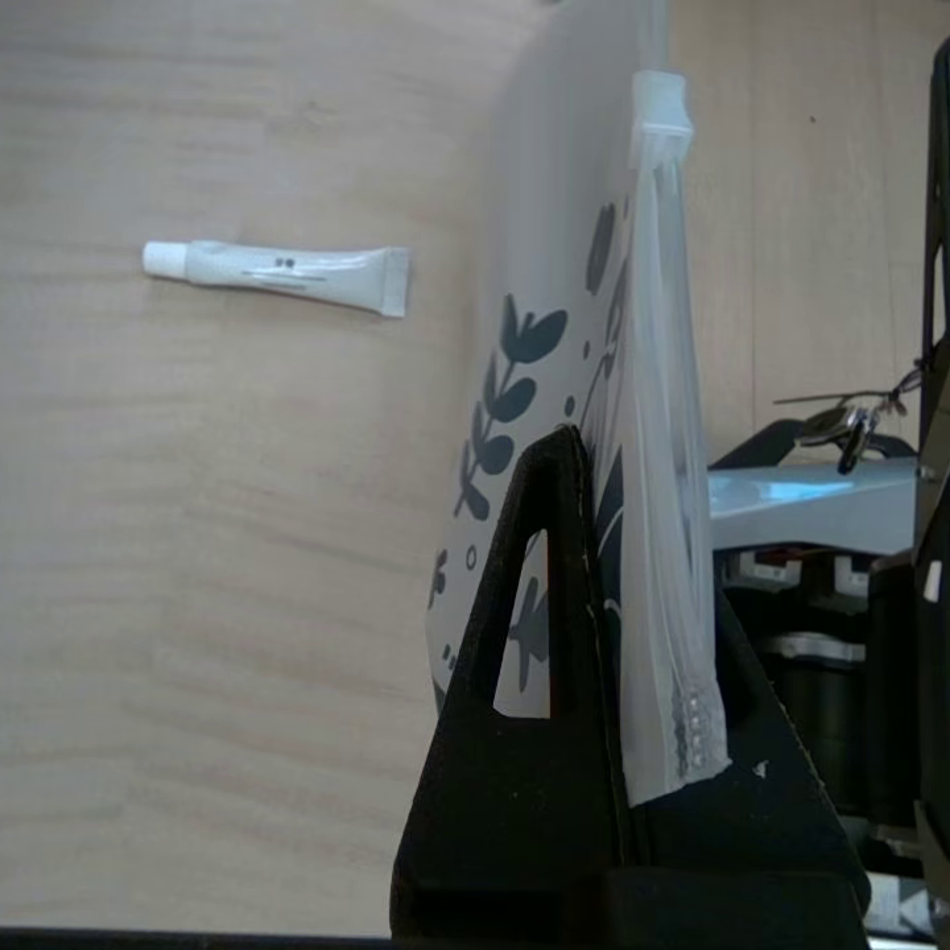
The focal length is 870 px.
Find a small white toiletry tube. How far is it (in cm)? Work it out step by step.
Location: (279, 269)
Endpoints: (141, 256), (408, 284)
Apparent size = sqrt((408 - 141)^2 + (284 - 256)^2) = 268 px
Real size: about 7.6 cm
Depth = focal length * real size / apparent size = 870 * 7.6 / 268 = 24.7 cm
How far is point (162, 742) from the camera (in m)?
0.211
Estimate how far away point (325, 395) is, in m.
0.245
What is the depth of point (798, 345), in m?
1.118
